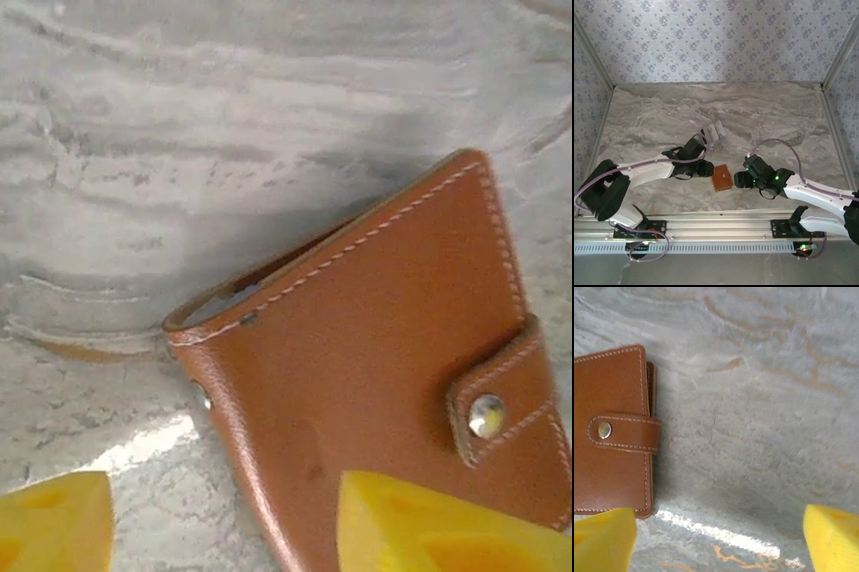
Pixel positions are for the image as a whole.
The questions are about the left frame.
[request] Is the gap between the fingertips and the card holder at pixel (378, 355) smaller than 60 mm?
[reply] Yep
